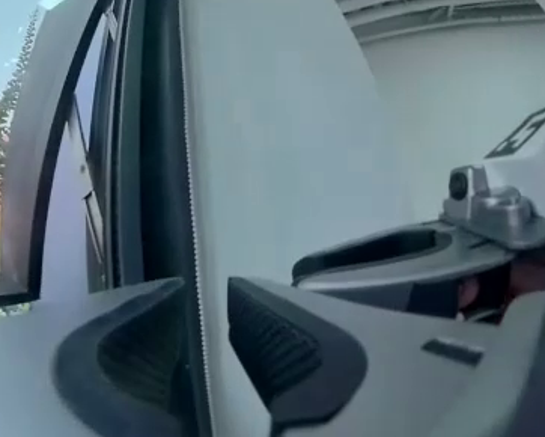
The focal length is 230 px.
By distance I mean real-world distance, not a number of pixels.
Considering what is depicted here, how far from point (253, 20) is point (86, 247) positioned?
0.406 meters

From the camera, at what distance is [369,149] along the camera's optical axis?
0.727 ft

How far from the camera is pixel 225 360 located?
0.844ft

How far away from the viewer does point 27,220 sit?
0.223m

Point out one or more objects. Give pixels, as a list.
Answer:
- unpinched bead chain (191, 165)

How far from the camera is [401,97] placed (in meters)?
1.671

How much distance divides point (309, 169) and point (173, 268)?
0.581ft

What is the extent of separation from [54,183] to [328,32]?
1.577 feet

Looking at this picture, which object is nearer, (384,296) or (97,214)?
(384,296)

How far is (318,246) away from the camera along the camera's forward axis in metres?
0.235

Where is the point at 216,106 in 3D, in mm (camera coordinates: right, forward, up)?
(-67, 257, 142)

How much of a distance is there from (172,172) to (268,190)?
0.110 meters

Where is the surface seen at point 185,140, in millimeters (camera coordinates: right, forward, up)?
(-107, 259, 97)

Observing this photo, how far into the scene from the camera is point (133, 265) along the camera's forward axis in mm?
201

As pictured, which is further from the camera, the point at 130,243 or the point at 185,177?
the point at 185,177

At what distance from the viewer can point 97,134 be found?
241mm

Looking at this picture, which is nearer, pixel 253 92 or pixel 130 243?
pixel 130 243

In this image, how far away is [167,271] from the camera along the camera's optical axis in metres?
0.230
